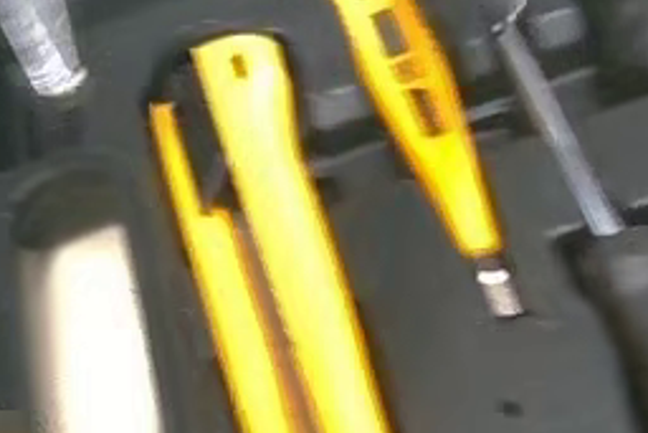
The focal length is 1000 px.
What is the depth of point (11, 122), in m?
0.247
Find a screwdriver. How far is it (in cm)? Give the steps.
Position in the image: (406, 74)
Opposite edges: (390, 133), (459, 102)
Apparent size = sqrt((459 - 390)^2 + (133 - 102)^2) = 76 px
Real size: about 1.7 cm
Distance from the camera = focal length * real size / apparent size = 1000 * 1.7 / 76 = 22.4 cm
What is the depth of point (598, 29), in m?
0.226
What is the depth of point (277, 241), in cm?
20.9
